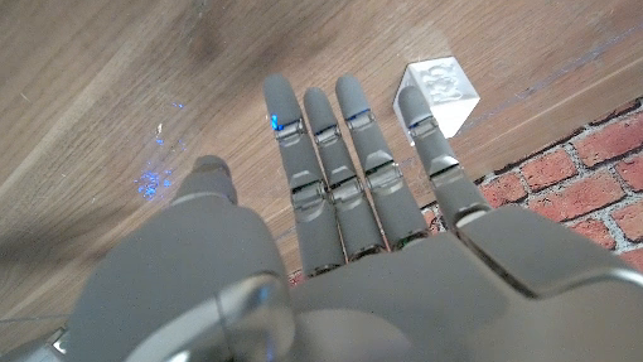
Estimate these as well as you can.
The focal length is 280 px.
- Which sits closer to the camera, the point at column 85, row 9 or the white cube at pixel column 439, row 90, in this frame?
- The point at column 85, row 9 is nearer.
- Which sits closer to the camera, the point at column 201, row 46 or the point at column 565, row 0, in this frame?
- The point at column 201, row 46 is nearer.
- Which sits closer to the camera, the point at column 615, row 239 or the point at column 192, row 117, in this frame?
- The point at column 192, row 117 is nearer.
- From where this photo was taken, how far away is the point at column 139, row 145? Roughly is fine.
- I'd say 26 cm.
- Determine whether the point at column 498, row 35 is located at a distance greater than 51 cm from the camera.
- no
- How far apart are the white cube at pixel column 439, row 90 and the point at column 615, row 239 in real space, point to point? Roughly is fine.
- Best guess: 52 cm.
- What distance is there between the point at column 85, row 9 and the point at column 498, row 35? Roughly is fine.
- About 33 cm apart.
